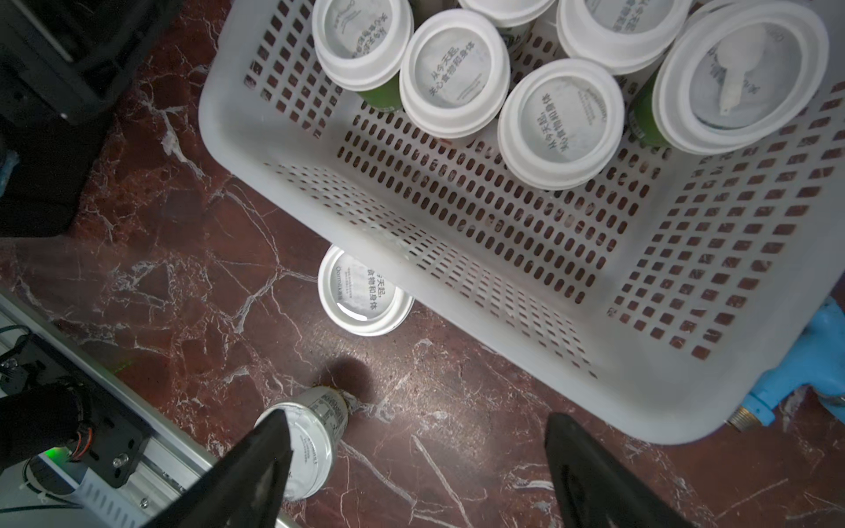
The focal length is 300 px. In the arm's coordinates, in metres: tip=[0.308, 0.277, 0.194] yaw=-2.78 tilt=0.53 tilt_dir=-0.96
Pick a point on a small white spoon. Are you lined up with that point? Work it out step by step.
Small white spoon: at (740, 48)
Going straight down, the gripper lands at: (445, 329)
Gap right in the image ≈ 0.168 m
Gap up in the image ≈ 0.164 m
Image right, in the arm's axes = (cos(yaw), sin(yaw)) = (cos(-2.78), sin(-2.78)) = (-0.935, -0.354)
Image up, in the arm's axes = (-sin(yaw), cos(yaw)) = (0.354, -0.935)
Move = gap right × image right + gap up × image up = 0.168 × (-0.935, -0.354) + 0.164 × (0.354, -0.935) = (-0.099, -0.213) m
Goal = tip + move = (0.308, 0.277) + (-0.099, -0.213) = (0.209, 0.064) m
Distance to move = √((-0.099)² + (-0.213)²) = 0.235 m
Lined up (within 0.02 m)? 0.235 ≥ 0.02, so no
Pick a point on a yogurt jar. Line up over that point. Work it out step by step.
Yogurt jar: at (561, 119)
Going straight down, the gripper lands at: (445, 329)
Gap right in the image ≈ 0.078 m
Gap up in the image ≈ 0.138 m
Image right, in the arm's axes = (cos(yaw), sin(yaw)) = (cos(-2.78), sin(-2.78)) = (-0.935, -0.354)
Image up, in the arm's axes = (-sin(yaw), cos(yaw)) = (0.354, -0.935)
Move = gap right × image right + gap up × image up = 0.078 × (-0.935, -0.354) + 0.138 × (0.354, -0.935) = (-0.024, -0.157) m
Goal = tip + move = (0.308, 0.277) + (-0.024, -0.157) = (0.284, 0.120) m
Distance to move = √((-0.024)² + (-0.157)²) = 0.159 m
Lined up before moving (within 0.02 m)? 0.159 ≥ 0.02, so no
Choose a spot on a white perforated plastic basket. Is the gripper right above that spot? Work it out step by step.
White perforated plastic basket: at (647, 284)
Going straight down, the gripper lands at: (445, 329)
Gap right in the image ≈ 0.148 m
Gap up in the image ≈ 0.041 m
Image right, in the arm's axes = (cos(yaw), sin(yaw)) = (cos(-2.78), sin(-2.78)) = (-0.935, -0.354)
Image up, in the arm's axes = (-sin(yaw), cos(yaw)) = (0.354, -0.935)
Move = gap right × image right + gap up × image up = 0.148 × (-0.935, -0.354) + 0.041 × (0.354, -0.935) = (-0.124, -0.091) m
Goal = tip + move = (0.308, 0.277) + (-0.124, -0.091) = (0.184, 0.186) m
Distance to move = √((-0.124)² + (-0.091)²) = 0.154 m
Lined up (within 0.02 m)? 0.154 ≥ 0.02, so no
